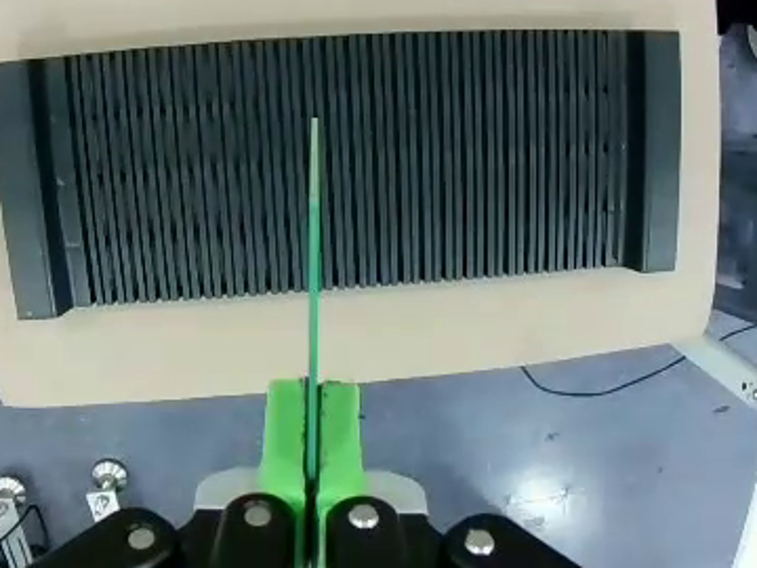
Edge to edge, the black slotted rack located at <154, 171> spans 0.18 m.
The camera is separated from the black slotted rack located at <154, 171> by 0.51 m.
